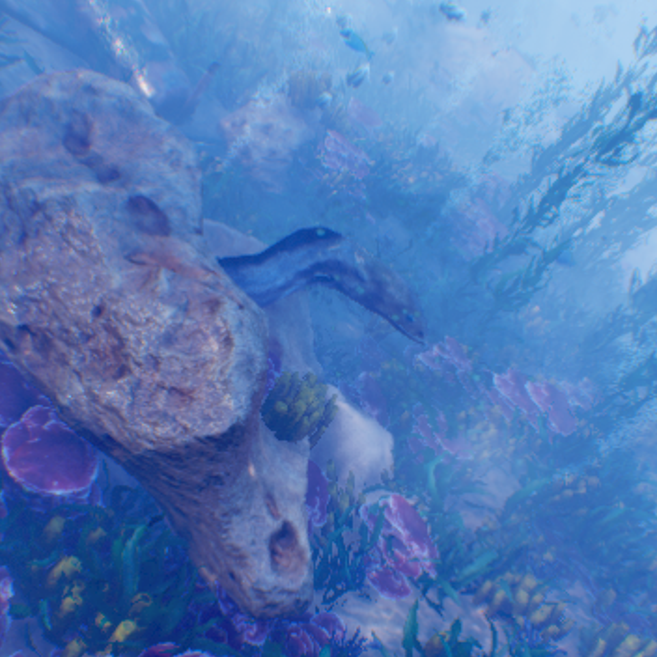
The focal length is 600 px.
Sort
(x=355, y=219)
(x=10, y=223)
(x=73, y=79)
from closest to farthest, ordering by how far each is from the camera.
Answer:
1. (x=10, y=223)
2. (x=73, y=79)
3. (x=355, y=219)

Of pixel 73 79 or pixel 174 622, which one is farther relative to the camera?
pixel 73 79

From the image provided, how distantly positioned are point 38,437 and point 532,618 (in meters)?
6.23

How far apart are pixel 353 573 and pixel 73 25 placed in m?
10.8

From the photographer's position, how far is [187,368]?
17.1 ft

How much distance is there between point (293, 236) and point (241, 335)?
3.04 m

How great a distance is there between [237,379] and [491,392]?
20.7 feet

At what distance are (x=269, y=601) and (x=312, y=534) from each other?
197 cm

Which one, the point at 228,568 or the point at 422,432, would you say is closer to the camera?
the point at 228,568

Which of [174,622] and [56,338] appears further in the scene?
[56,338]

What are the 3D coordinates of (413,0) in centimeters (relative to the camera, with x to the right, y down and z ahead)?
(338, -1268, 2538)

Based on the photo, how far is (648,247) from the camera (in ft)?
95.4

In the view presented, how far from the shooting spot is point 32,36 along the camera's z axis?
36.7 feet

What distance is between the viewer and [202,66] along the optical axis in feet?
45.5

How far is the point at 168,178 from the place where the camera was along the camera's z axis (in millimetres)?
7227

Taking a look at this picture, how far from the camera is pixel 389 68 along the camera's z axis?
23.0 metres

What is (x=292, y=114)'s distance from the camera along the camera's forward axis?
13.3m

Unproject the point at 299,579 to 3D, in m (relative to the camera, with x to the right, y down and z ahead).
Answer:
(-0.28, 2.49, 5.60)

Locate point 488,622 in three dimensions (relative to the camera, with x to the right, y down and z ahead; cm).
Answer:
(187, 347, 660)

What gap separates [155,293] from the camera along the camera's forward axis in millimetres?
5471

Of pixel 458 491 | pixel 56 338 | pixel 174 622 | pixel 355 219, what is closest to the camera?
pixel 174 622

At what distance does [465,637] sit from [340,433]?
333 cm

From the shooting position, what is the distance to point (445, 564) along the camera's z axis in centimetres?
751
